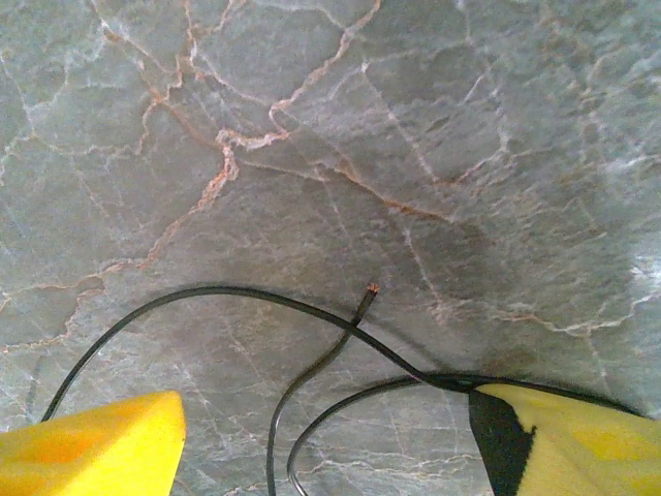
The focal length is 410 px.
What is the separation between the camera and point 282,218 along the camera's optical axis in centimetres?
8.2

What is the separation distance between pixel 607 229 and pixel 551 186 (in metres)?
0.013

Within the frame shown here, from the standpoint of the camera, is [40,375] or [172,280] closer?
[172,280]

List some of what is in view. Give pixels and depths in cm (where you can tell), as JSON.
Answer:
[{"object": "black cable", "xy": [259, 296]}, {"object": "worktop", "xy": [413, 124], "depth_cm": 6.8}]

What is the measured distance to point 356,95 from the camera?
68 mm

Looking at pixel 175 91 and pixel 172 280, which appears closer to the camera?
pixel 175 91

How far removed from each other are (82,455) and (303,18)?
7.7 centimetres

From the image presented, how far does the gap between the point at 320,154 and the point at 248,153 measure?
1.4 centimetres

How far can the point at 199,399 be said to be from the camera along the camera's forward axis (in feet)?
0.381

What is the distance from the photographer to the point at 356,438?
0.352 ft

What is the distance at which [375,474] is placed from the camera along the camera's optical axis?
0.369 ft

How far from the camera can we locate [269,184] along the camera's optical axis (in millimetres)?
80

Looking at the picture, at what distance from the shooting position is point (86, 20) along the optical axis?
2.89 inches

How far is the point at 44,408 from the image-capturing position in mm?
140

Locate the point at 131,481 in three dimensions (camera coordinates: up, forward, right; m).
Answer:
(-0.042, 0.072, -0.035)

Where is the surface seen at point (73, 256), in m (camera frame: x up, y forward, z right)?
(-0.002, 0.102, -0.064)

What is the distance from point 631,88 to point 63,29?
3.80 inches
